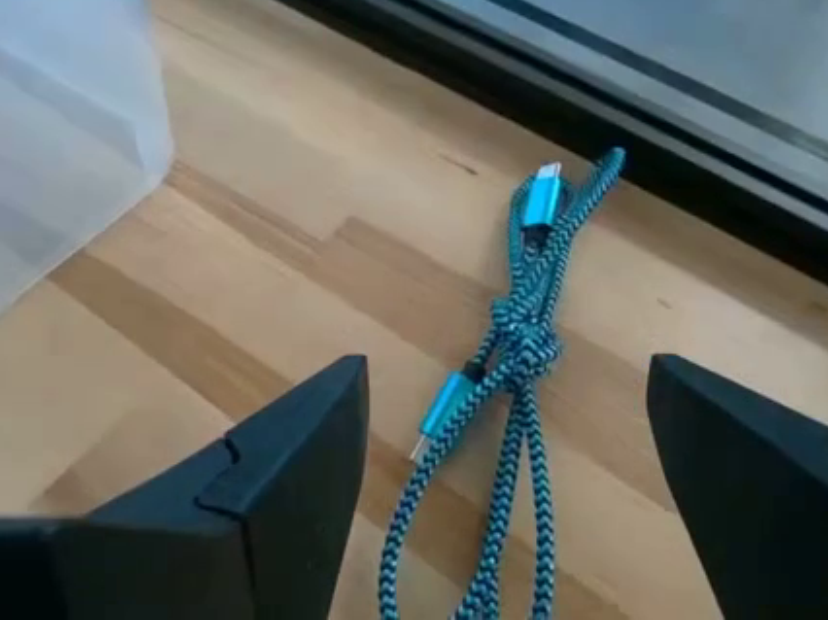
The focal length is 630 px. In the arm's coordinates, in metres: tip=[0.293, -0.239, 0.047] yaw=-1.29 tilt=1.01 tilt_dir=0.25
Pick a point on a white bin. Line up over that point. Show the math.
White bin: pixel (0, 133)
Going straight down, the gripper lands at: (489, 485)
Error right in the image ≈ -0.114 m
Error up in the image ≈ 0.059 m
Image right, in the arm's axes = (cos(yaw), sin(yaw)) = (cos(-1.29), sin(-1.29)) = (0.277, -0.961)
Image up, in the arm's axes = (-sin(yaw), cos(yaw)) = (0.961, 0.277)
Move = error right * image right + error up * image up = -0.114 * (0.277, -0.961) + 0.059 * (0.961, 0.277) = (0.025, 0.126) m
Goal = tip + move = (0.293, -0.239) + (0.025, 0.126) = (0.318, -0.113) m
Length of the move = sqrt(0.025^2 + 0.126^2) = 0.128 m
Lined up before the move (within 0.02 m)? 0.128 >= 0.02, so no
